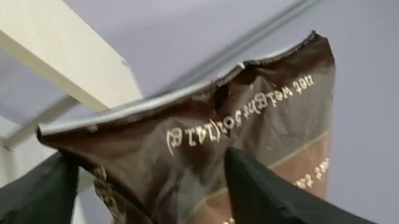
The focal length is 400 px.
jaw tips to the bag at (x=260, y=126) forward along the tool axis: 1.5 centimeters.
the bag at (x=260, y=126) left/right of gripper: Right.
